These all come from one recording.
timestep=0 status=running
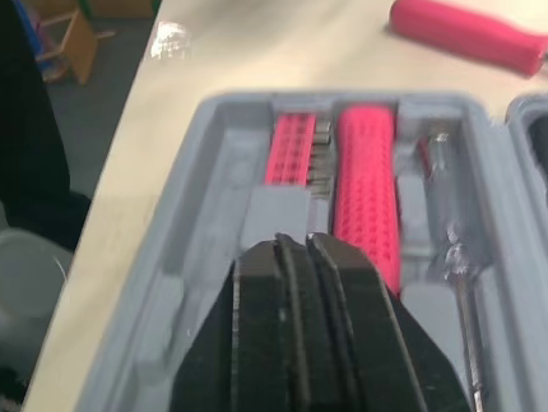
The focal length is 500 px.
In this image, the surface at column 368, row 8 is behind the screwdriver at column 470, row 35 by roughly 51 mm.
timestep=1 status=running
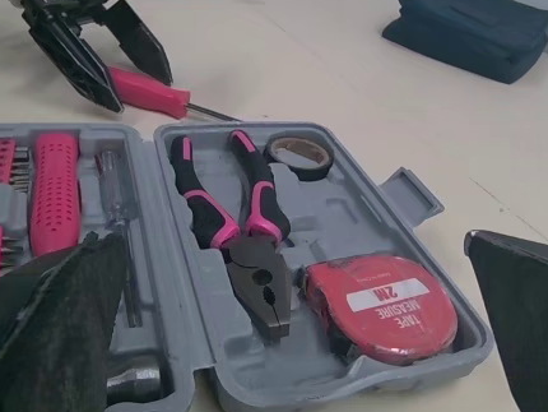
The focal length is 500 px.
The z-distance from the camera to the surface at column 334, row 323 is 214 mm.
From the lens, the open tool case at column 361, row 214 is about 288 mm away.
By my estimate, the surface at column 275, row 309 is 212 mm from the camera.
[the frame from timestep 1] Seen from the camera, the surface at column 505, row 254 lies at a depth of 86 mm.
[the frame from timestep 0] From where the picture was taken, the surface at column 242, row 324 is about 65 mm away.
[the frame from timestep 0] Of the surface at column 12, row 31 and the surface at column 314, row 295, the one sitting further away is the surface at column 12, row 31.
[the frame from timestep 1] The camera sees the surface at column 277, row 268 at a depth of 231 mm.
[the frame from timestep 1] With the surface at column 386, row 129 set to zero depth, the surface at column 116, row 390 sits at -234 mm.
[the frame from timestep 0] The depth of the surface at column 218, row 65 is 282 mm.
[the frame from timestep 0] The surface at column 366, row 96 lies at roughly 212 mm from the camera.
